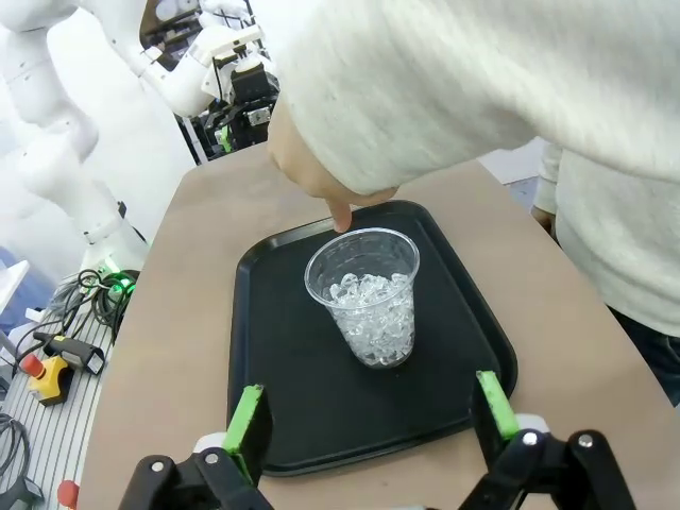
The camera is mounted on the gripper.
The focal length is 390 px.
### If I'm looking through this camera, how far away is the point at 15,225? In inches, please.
66.0

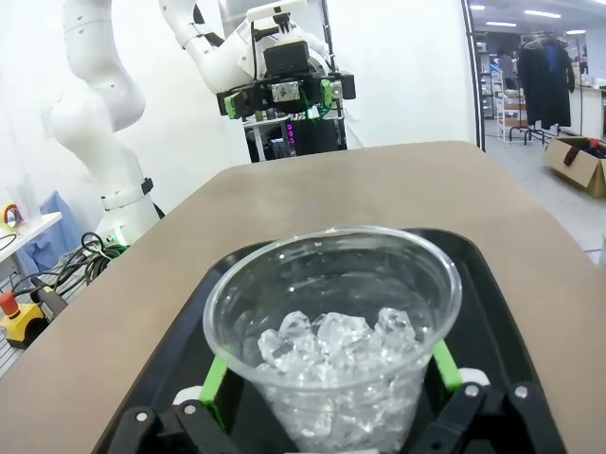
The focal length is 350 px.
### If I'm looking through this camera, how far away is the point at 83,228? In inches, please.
81.1

